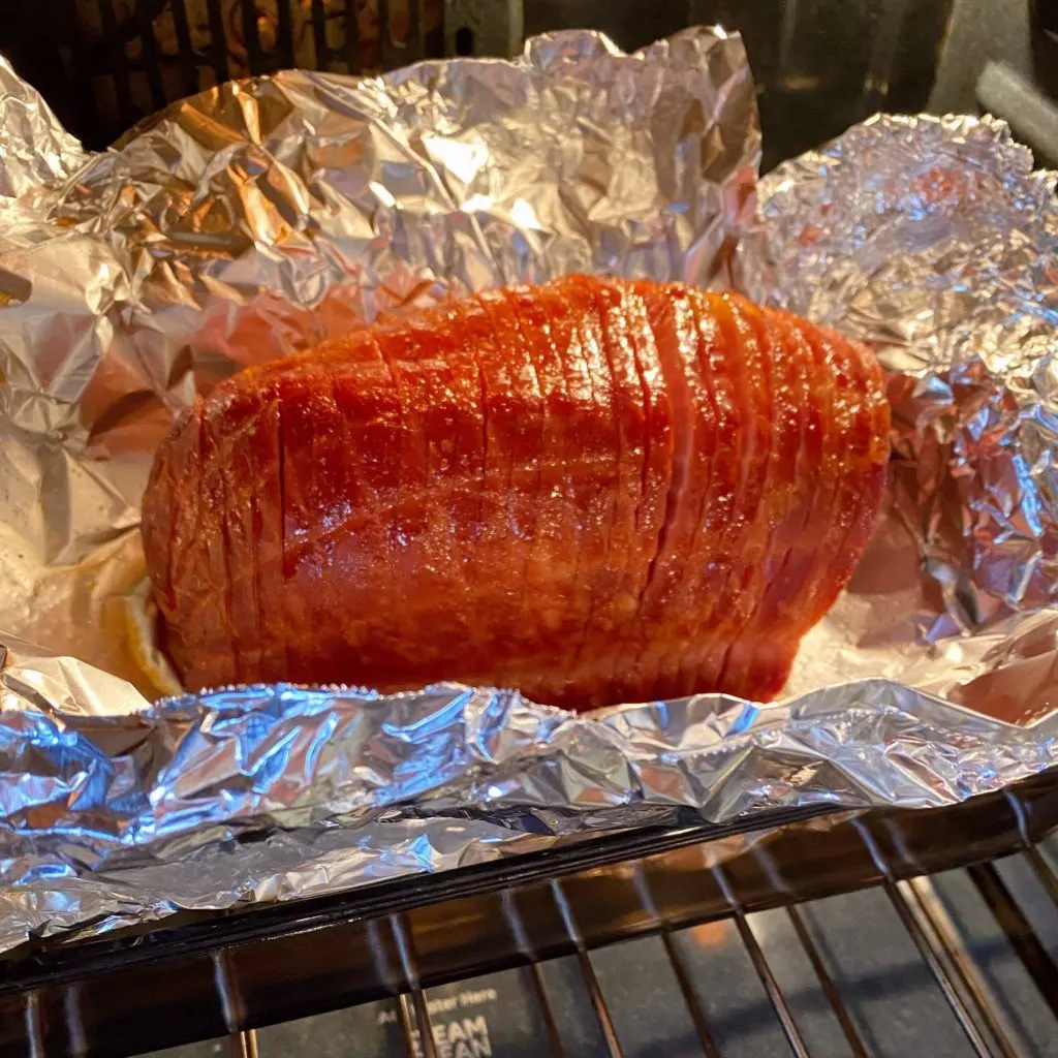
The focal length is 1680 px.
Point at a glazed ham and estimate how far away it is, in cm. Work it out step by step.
Pixel: (524, 498)
Endpoints: (148, 540), (883, 456)
Span in pixels = √((883 - 148)² + (540 - 456)²) = 740 px
Real span ≈ 23.0 cm
Depth = focal length × real span / span in pixels = 1680 × 23.0 / 740 = 52.2 cm
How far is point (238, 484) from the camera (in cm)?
50.4
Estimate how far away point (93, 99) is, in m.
0.595
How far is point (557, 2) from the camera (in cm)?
61.3
